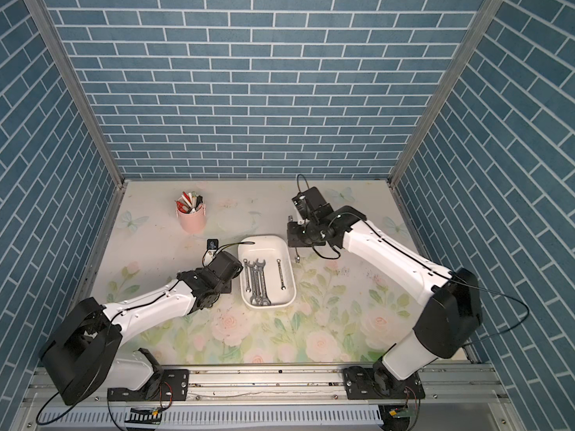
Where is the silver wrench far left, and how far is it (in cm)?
(283, 286), 92.9 cm
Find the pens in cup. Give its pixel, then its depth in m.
(190, 202), 1.031 m
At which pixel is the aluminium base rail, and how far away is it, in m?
(270, 382), 0.766 m
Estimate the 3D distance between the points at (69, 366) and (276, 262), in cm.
66.5
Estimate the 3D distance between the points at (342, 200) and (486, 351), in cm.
63.1
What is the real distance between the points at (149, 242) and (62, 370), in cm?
62.9
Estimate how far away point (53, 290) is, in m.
0.842
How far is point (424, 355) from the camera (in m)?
0.529
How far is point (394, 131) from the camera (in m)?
1.090
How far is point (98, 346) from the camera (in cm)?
41.7
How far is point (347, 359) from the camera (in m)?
0.797
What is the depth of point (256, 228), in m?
1.078
